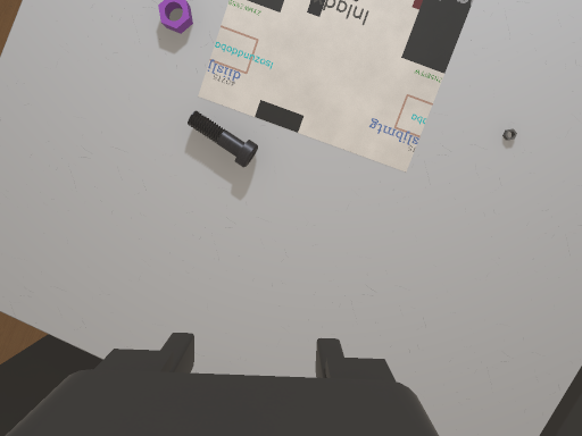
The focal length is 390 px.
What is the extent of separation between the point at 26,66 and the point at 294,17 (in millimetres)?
256

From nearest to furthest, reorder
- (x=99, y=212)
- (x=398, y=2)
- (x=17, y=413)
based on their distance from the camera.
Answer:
(x=398, y=2), (x=99, y=212), (x=17, y=413)

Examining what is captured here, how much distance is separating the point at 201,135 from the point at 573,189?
1.174ft

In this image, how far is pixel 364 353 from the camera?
395mm

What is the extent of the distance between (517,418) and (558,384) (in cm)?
5.3

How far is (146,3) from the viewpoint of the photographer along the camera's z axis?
0.36 metres

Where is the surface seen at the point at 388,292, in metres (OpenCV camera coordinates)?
(0.096, 0.073, 0.388)

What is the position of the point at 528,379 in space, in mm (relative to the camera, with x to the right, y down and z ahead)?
(238, 163, 396)

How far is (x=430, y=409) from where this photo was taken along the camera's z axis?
1.314ft

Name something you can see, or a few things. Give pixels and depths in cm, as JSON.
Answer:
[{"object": "nut", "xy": [182, 22], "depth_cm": 35.1}, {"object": "bolt", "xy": [224, 139], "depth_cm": 35.5}]

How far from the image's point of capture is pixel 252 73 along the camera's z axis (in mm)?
368

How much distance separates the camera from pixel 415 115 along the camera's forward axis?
36.9cm

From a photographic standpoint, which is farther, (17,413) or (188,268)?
(17,413)

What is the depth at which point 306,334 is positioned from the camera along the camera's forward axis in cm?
39.4

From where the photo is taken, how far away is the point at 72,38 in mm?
367

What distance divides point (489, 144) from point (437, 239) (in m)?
0.10

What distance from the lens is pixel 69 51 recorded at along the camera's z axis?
0.37 metres
